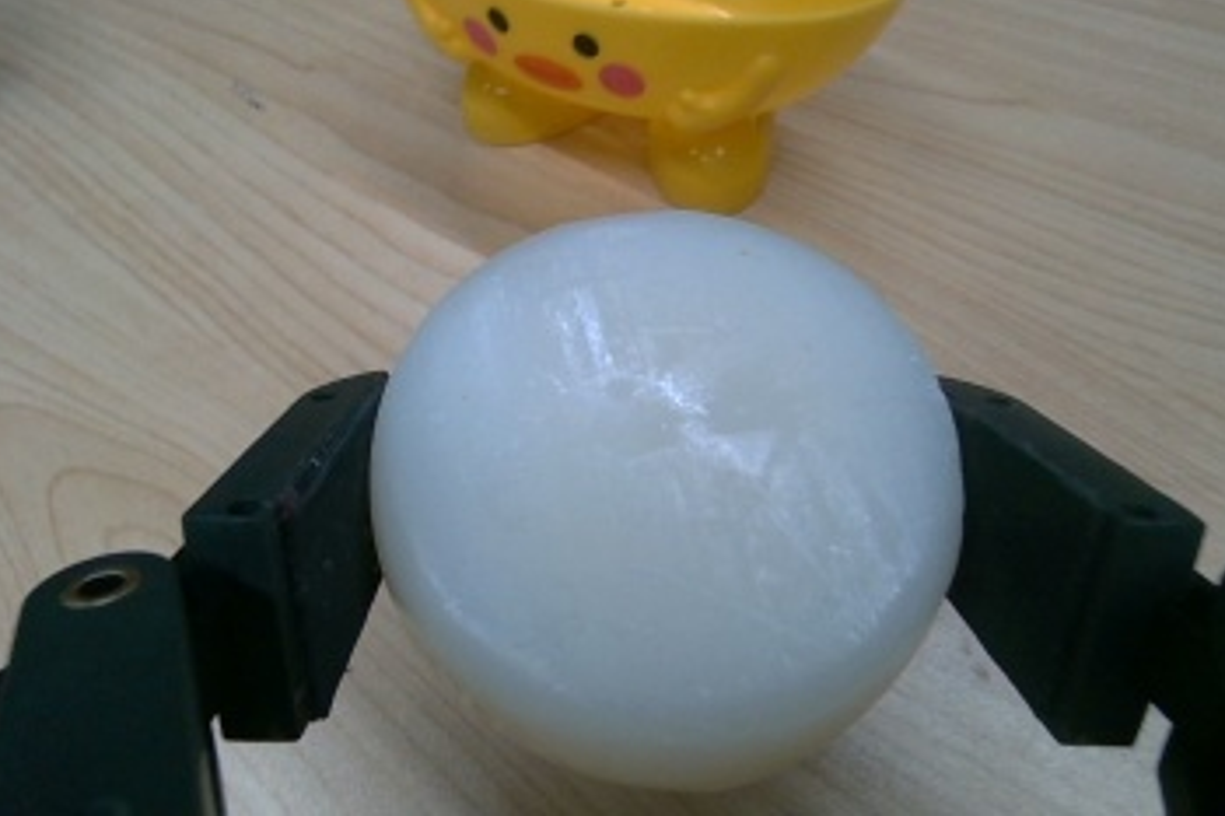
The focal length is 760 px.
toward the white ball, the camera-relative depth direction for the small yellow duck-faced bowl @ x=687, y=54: closer
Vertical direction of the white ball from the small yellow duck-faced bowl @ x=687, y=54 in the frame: down
